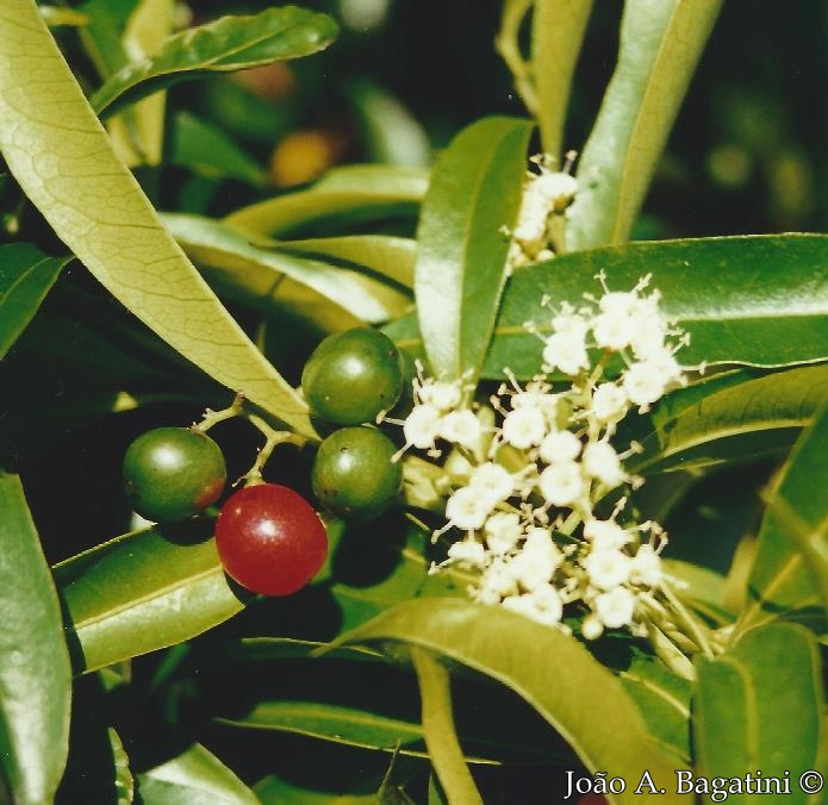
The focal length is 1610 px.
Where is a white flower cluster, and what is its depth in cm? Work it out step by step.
Pixel: (558, 469)
Edges: (529, 616), (601, 276)
Apparent span = sqrt((601 - 529)^2 + (616 - 276)^2) = 348 px
True span ≈ 4.4 cm
Depth = focal length * true span / apparent span = 1610 * 4.4 / 348 = 20.4 cm
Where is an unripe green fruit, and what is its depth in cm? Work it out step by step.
Pixel: (173, 474)
Edges: (125, 486), (223, 460)
Apparent span = sqrt((223 - 125)^2 + (486 - 460)^2) = 101 px
True span ≈ 1.3 cm
Depth = focal length * true span / apparent span = 1610 * 1.3 / 101 = 20.7 cm
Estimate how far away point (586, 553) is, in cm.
20.0
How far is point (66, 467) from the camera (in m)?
0.24
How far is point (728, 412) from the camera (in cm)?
20.8
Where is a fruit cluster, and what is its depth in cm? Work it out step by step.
Pixel: (274, 511)
Edges: (153, 520), (403, 385)
Apparent span = sqrt((403 - 153)^2 + (520 - 385)^2) = 284 px
True span ≈ 3.6 cm
Depth = focal length * true span / apparent span = 1610 * 3.6 / 284 = 20.4 cm
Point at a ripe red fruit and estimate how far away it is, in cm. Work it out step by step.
Pixel: (271, 540)
Edges: (230, 497), (309, 580)
Apparent span = sqrt((309 - 230)^2 + (580 - 497)^2) = 115 px
True span ≈ 1.4 cm
Depth = focal length * true span / apparent span = 1610 * 1.4 / 115 = 19.6 cm
